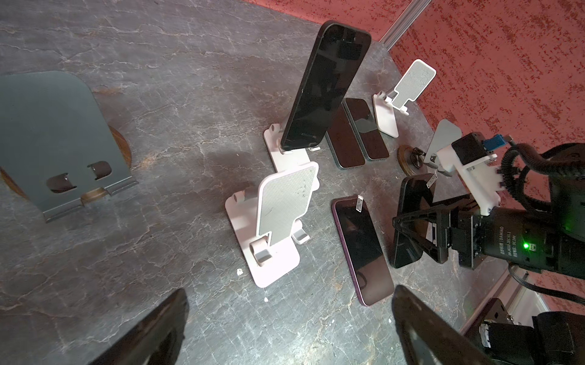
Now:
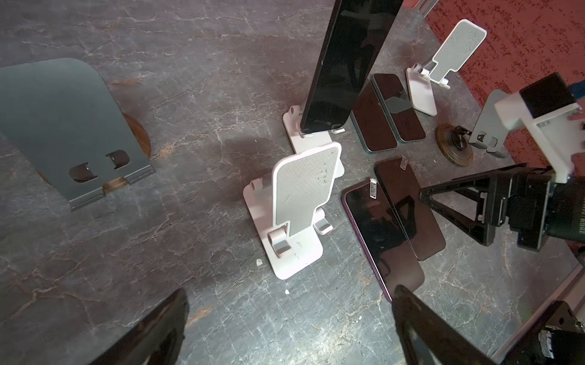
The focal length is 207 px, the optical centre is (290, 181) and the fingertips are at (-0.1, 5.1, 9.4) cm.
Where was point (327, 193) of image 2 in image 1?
[305, 206]
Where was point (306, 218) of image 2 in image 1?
[286, 229]
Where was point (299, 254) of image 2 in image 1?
[277, 263]
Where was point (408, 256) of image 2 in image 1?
[378, 262]
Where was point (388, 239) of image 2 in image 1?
[359, 247]
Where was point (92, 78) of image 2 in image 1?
[81, 91]
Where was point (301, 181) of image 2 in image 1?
[284, 195]
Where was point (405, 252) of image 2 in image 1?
[374, 259]
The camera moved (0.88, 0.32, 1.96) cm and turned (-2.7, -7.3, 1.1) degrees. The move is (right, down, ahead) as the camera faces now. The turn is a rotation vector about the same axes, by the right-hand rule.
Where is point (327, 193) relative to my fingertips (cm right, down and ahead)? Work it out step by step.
In image 1: (305, 206)
Lens distortion: small
Corrected for the turn = (305, 206) rotated by (2.7, 7.3, -1.1) degrees = (332, 196)
Shift in x = 332 - 327 = 5 px, too small to triangulate
Estimated depth ≈ 20.2 cm
Right of the camera = (x - centre x) · depth / focal length = (327 - 290) · 20.2 / 207 = 3.6 cm
Down from the camera = (y - centre y) · depth / focal length = (193 - 181) · 20.2 / 207 = 1.2 cm
Offset = (right, down, depth) - fingertips = (3.6, 1.2, 20.2) - (-0.1, 5.1, 9.4) = (3.7, -3.9, 10.8) cm
Between the fingers? no
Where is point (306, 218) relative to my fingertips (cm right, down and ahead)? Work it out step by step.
In image 1: (286, 229)
Lens distortion: small
Corrected for the turn = (286, 229) rotated by (2.7, 7.3, -1.1) degrees = (313, 219)
Shift in x = 313 - 306 = 7 px, too small to triangulate
Estimated depth ≈ 20.7 cm
Right of the camera ≈ 1.6 cm
Down from the camera ≈ 3.5 cm
Offset = (right, down, depth) - fingertips = (1.6, 3.5, 20.7) - (-0.1, 5.1, 9.4) = (1.7, -1.6, 11.3) cm
Between the fingers? no
